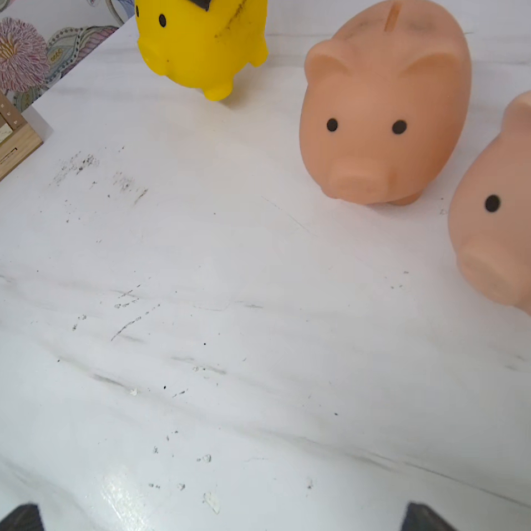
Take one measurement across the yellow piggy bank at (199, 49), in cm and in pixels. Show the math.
Actual size ≈ 10.9 cm
Edge pixels: (140, 49), (267, 49)
Size in the image = 267 - 140 = 127 px
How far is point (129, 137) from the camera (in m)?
0.40
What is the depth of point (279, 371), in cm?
25.4
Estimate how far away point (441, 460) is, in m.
0.21
